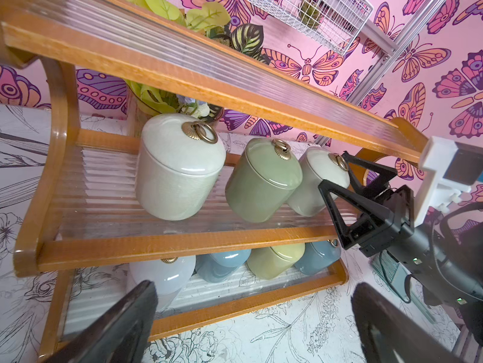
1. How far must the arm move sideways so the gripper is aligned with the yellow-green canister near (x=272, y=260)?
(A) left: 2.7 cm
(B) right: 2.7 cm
(B) right: 2.7 cm
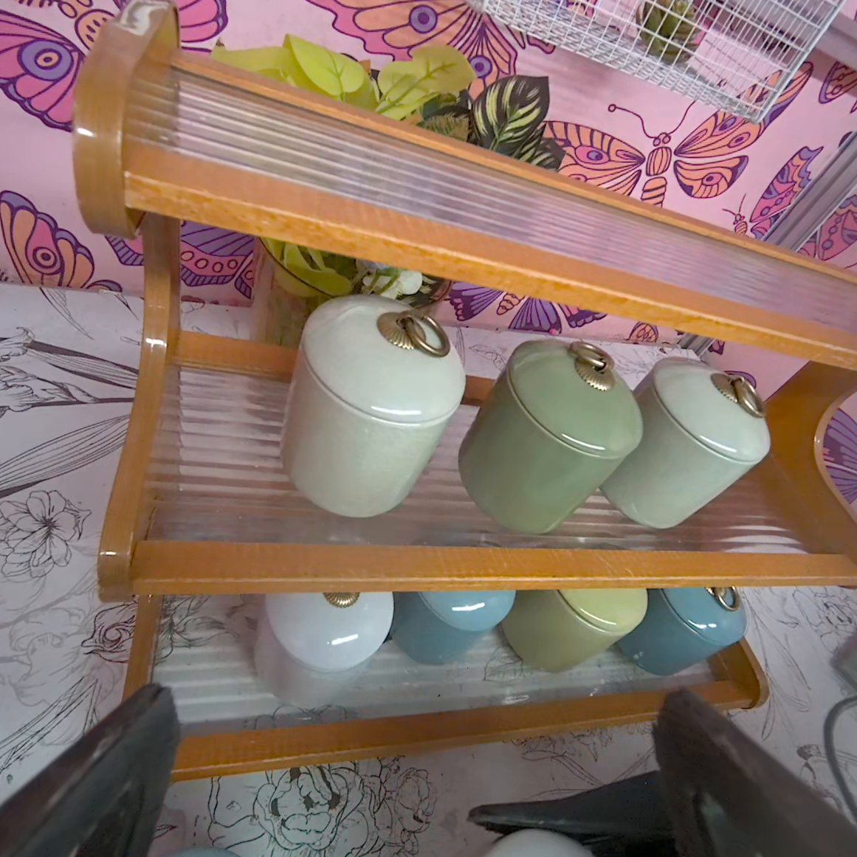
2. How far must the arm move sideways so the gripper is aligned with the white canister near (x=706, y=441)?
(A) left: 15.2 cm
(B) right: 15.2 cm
(B) right: 15.2 cm
